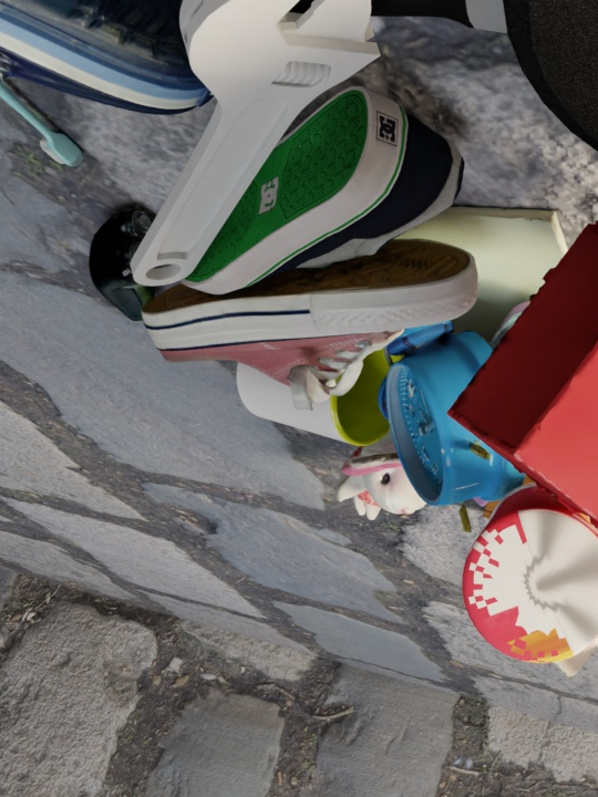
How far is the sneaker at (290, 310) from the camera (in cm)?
64.2
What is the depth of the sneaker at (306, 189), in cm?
59.1
